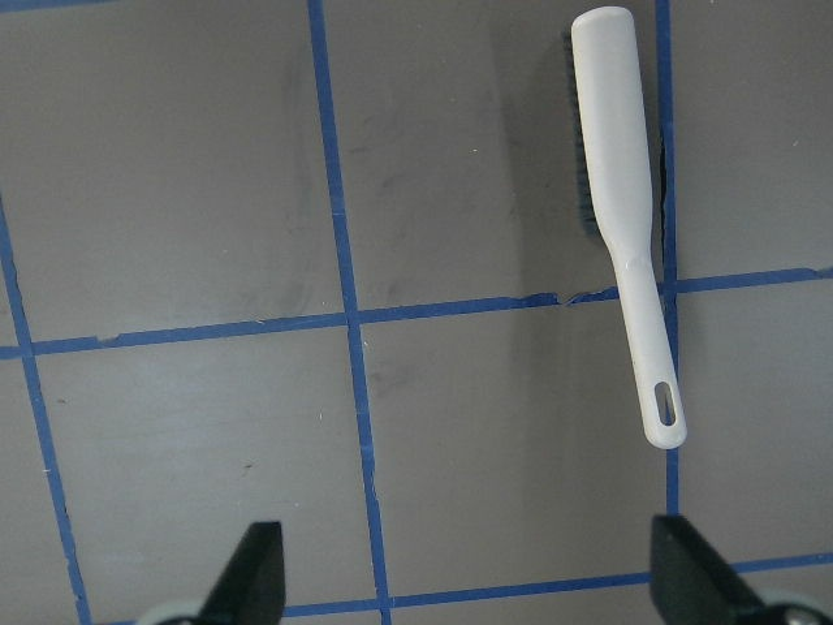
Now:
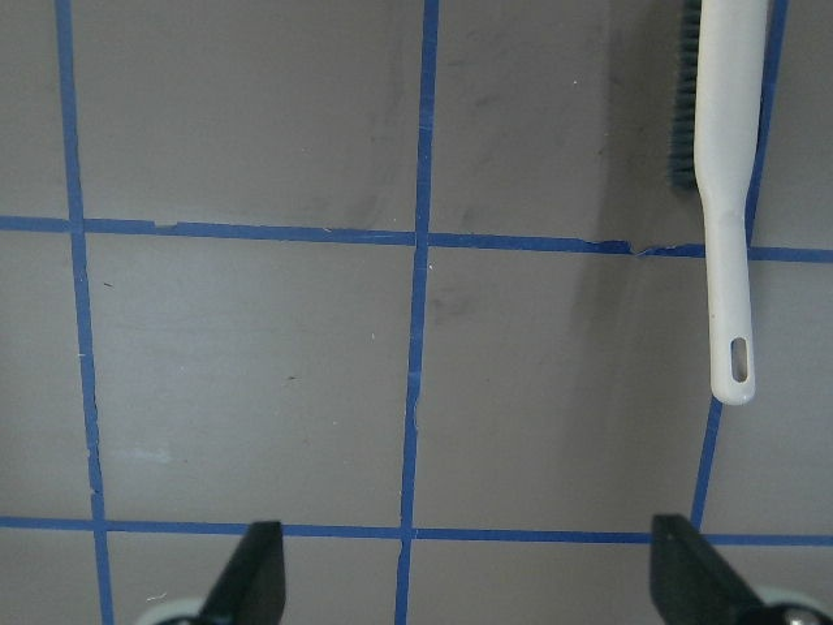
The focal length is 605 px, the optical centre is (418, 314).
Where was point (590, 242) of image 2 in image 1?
[516, 299]
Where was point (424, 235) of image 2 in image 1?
[354, 313]
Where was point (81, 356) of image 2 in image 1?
[47, 471]
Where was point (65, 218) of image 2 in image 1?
[15, 344]
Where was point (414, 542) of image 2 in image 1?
[393, 611]
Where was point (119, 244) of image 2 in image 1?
[67, 361]
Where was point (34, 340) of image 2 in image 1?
[2, 461]
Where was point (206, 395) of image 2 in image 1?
[169, 493]
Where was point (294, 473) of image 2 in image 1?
hidden
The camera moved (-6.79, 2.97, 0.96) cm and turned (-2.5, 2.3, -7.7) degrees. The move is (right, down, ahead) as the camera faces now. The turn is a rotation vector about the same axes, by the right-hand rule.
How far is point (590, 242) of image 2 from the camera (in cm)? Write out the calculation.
Match in image 1: (516, 299)
Lens distortion: small
Without the rotation = (516, 299) rotated by (2.5, -2.3, 7.7) degrees = (494, 284)
Disparity in x = 494 - 590 = -96 px
Pixels from centre = 494 - 418 = 76 px
Depth = (focal length * move right - pixels from centre * move ahead) / disparity = (605 * (-6.79) - 76 * 0.96) / (-96) = (-4107.95 - 72.96) / (-96) = -4180.91 / (-96) = 43.6 cm
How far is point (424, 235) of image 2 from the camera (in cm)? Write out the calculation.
Match in image 1: (354, 313)
Lens distortion: small
Without the rotation = (354, 313) rotated by (2.5, -2.3, 7.7) degrees = (332, 276)
Disparity in x = 332 - 424 = -92 px
Pixels from centre = 332 - 418 = -86 px
Depth = (focal length * move right - pixels from centre * move ahead) / disparity = (605 * (-6.79) - (-86) * 0.96) / (-92) = (-4107.95 - (-82.56)) / (-92) = -4025.39 / (-92) = 43.8 cm
